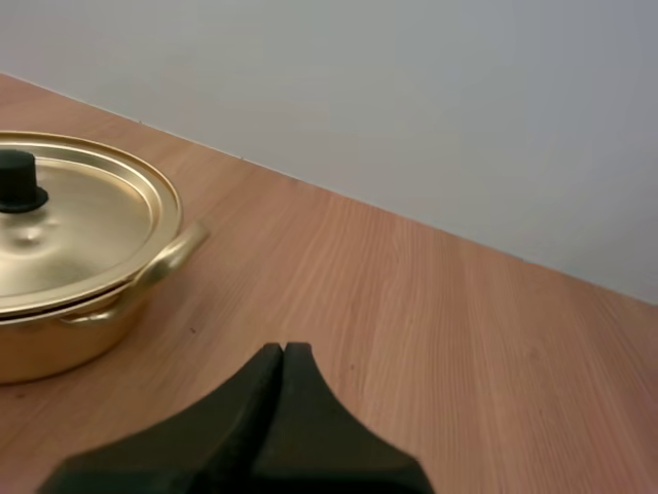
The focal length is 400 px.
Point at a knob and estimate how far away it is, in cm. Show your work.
Position in the image: (22, 196)
Edge pixels: (24, 151), (24, 212)
Size in pixels = 212 - 151 = 61 px
True size: about 3.2 cm
Depth = focal length * true size / size in pixels = 400 * 3.2 / 61 = 21.0 cm
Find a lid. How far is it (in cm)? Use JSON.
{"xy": [87, 211], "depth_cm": 23.0}
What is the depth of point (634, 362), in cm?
38.0
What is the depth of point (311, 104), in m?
0.439
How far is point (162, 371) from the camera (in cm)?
24.3
